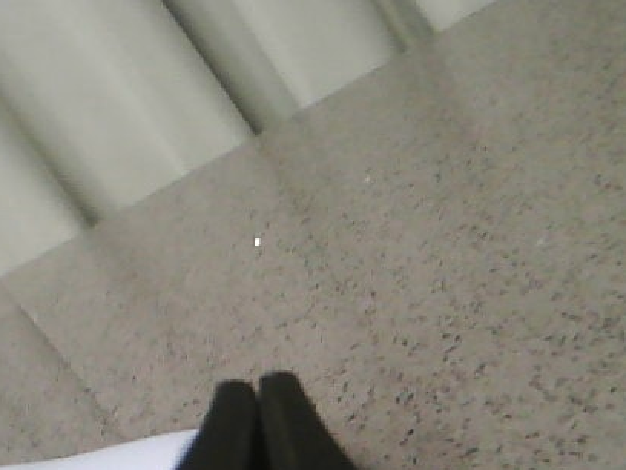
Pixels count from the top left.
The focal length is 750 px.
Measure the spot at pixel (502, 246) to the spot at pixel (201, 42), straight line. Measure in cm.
36.8 cm.
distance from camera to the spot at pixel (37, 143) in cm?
61.6 cm.
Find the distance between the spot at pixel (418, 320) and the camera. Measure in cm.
29.6 cm.
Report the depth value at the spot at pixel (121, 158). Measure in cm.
62.3 cm.
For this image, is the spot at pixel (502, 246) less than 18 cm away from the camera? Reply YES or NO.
NO.
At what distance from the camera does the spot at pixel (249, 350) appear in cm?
34.0 cm.
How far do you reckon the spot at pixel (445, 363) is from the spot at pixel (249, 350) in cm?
10.4 cm.
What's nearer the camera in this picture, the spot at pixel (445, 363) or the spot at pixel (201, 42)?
The spot at pixel (445, 363).
